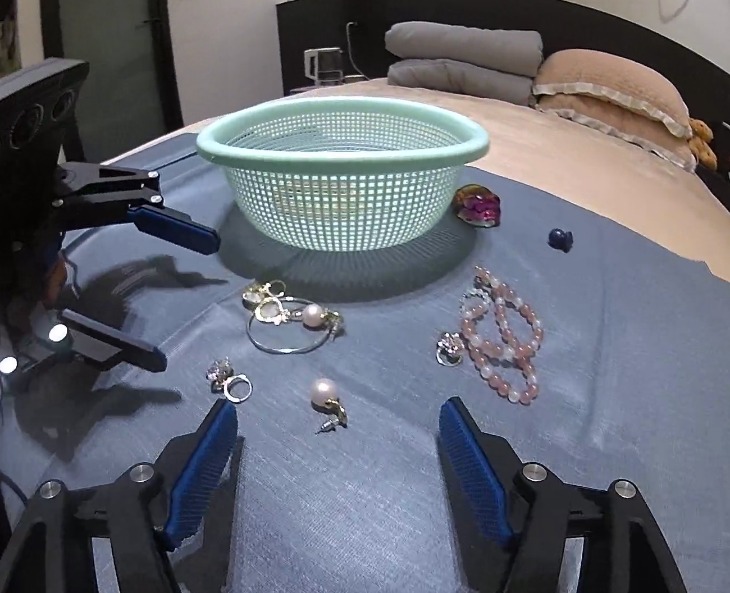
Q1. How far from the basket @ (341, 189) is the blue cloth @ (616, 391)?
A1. 18 centimeters.

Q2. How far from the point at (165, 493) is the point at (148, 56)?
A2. 202 centimeters.

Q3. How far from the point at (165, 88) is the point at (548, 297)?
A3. 200 centimeters.

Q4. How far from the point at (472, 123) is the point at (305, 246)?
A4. 16 centimeters.

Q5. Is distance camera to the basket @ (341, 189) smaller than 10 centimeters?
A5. No.

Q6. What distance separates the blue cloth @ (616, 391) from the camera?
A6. 14 centimeters.

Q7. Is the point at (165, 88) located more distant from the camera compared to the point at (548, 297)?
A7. Yes.

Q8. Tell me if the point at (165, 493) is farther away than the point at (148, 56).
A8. No.

